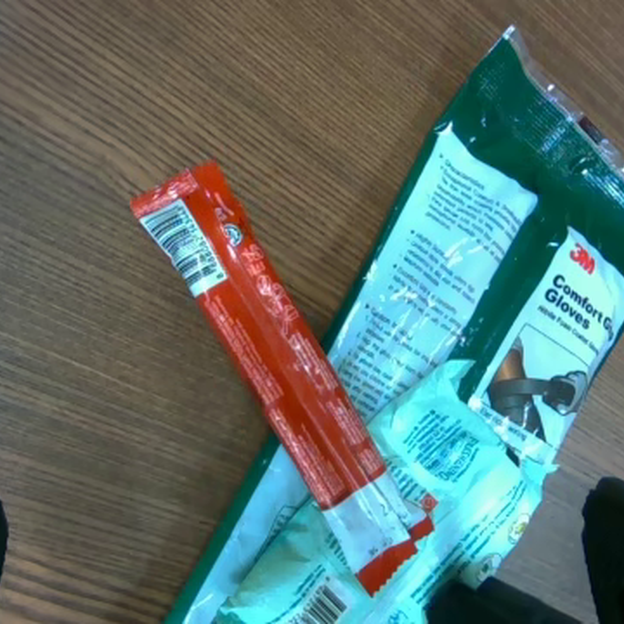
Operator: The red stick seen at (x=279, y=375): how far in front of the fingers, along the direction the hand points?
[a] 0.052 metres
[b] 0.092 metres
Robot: b
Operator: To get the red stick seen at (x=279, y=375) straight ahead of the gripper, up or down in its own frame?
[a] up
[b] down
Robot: b
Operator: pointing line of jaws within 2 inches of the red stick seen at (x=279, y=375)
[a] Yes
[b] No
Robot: a
